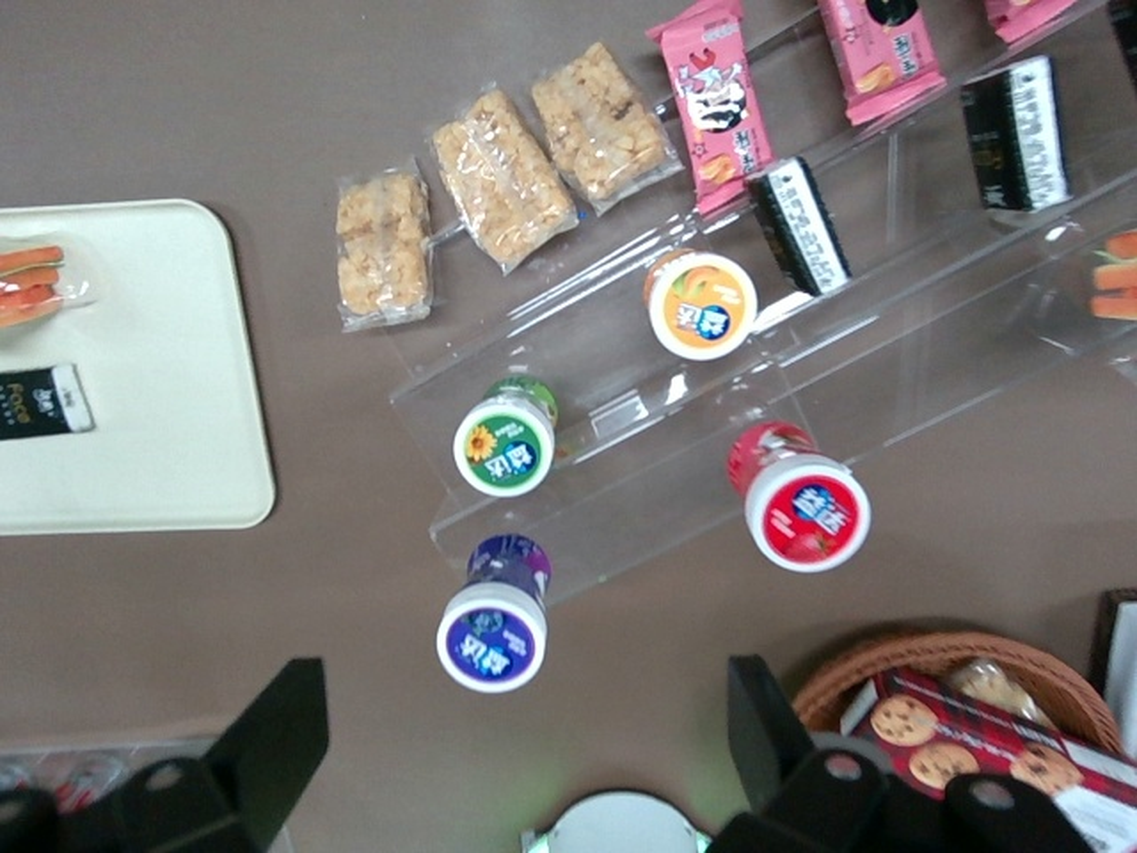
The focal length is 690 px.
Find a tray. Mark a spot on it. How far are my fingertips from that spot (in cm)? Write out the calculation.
Where the fingertips would meet: at (533, 662), depth ≈ 15.5 cm
Tray: at (178, 356), depth ≈ 54.8 cm
Forward = object depth − fingertip depth = 54.8 − 15.5 = 39.3 cm
Right of the fingertips ≈ -31.1 cm
Down from the fingertips ≈ -11.1 cm
Straight-line distance = √(forward² + right² + down²) = √(39.3² + (-31.1)² + (-11.1)²) = 51.3 cm
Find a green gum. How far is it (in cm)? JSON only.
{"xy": [503, 438], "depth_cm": 37.8}
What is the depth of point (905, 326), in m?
0.506
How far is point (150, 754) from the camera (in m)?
0.645
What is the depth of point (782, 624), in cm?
59.4
